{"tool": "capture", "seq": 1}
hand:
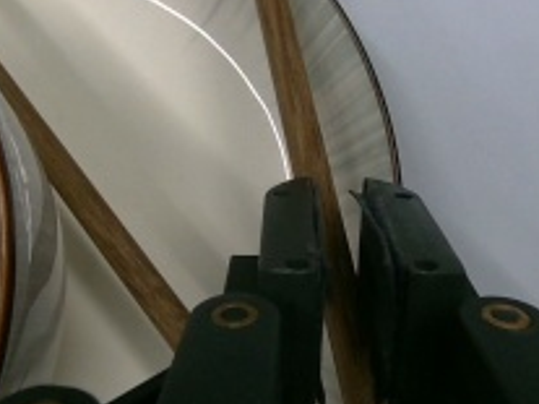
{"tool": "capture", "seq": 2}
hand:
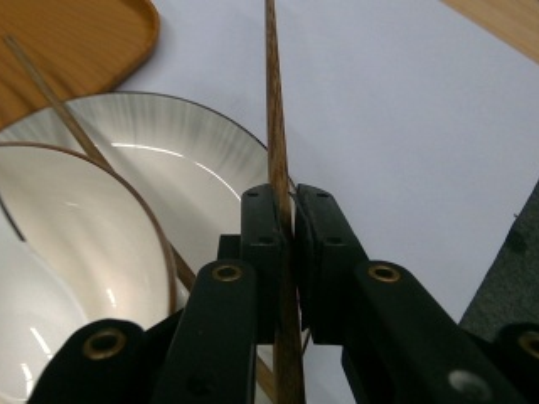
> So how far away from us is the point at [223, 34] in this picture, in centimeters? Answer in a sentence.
The depth is 24.5 centimetres.
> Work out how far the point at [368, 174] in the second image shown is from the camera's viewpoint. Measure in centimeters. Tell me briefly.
Close to 22.4 centimetres.
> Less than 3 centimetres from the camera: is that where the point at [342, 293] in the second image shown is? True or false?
False
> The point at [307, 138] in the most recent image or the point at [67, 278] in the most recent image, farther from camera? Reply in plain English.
The point at [307, 138] in the most recent image, by depth.
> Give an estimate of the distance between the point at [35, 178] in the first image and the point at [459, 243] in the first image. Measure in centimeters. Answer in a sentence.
They're about 10.8 centimetres apart.
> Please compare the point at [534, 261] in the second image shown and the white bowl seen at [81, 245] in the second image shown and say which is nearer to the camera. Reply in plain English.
Should be the white bowl seen at [81, 245] in the second image shown.
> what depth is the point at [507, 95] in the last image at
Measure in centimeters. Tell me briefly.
Close to 26.2 centimetres.
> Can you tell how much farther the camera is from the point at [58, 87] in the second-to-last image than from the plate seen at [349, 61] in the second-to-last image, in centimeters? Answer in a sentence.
The point at [58, 87] in the second-to-last image is 2.7 centimetres farther back.
